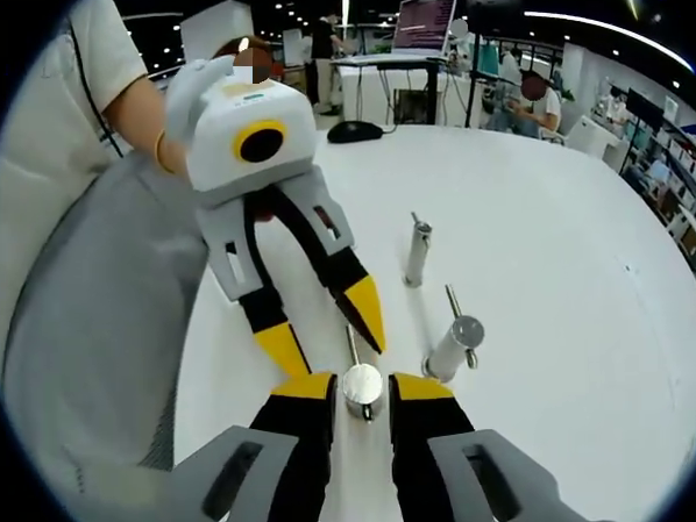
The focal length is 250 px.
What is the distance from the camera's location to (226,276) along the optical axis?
12.6cm

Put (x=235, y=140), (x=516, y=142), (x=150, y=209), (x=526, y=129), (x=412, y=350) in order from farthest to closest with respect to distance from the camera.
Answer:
(x=526, y=129)
(x=516, y=142)
(x=150, y=209)
(x=412, y=350)
(x=235, y=140)

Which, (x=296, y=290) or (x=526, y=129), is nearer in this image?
(x=296, y=290)

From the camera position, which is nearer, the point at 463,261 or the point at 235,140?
the point at 235,140

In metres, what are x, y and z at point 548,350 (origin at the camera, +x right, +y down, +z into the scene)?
(0.174, 0.077, 0.151)

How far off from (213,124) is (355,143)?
39.6cm

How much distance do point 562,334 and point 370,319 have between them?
0.620 feet

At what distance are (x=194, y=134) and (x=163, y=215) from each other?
0.21m

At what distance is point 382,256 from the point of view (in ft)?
0.78

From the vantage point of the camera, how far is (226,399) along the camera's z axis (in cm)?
15.0

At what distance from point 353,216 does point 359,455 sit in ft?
0.78

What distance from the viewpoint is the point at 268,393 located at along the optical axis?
155 mm

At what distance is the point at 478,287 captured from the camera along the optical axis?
20.3 cm

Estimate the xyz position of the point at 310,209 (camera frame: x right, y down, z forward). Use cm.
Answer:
(-2.4, -3.2, 15.1)

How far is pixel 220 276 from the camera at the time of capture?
125 millimetres

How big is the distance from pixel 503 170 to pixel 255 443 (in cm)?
47.7

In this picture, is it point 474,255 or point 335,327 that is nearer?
point 335,327

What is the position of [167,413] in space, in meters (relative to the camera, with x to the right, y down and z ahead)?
(-0.222, 0.182, 0.195)

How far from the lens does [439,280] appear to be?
21.2 cm

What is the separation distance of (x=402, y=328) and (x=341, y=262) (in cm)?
7.9

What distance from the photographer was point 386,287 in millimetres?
212

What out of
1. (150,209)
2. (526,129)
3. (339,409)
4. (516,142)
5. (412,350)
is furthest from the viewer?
(526,129)

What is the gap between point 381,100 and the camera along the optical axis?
5.341 feet
